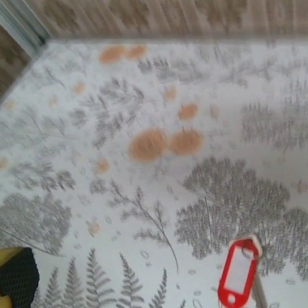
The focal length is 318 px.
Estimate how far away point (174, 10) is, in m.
0.42
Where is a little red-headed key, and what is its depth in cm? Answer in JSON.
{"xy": [237, 273], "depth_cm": 22.9}
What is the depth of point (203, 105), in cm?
33.3
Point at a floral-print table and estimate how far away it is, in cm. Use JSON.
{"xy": [168, 107], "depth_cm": 34.7}
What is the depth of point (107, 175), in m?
0.32
